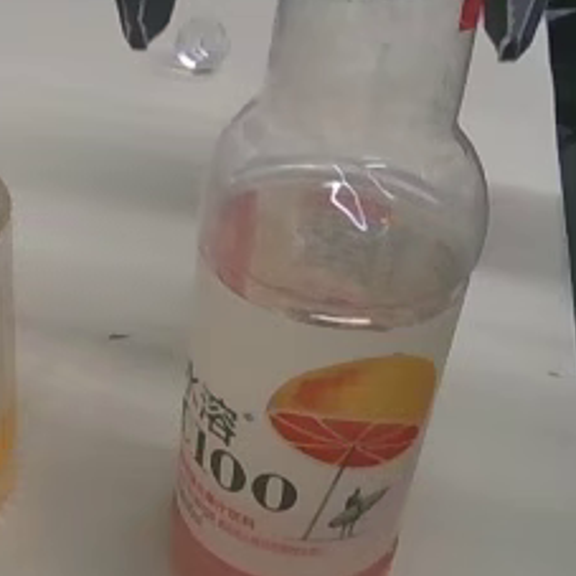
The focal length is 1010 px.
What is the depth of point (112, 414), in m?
0.33
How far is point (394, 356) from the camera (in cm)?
20.7
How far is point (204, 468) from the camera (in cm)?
24.2
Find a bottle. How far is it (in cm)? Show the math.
Location: (346, 209)
Edge pixels: (210, 186), (478, 253)
Size in the image = √((478 − 210)² + (253 − 186)²) = 276 px
True size ≈ 5.7 cm
Distance = focal length × true size ÷ size in the image = 1010 × 5.7 ÷ 276 = 20.9 cm
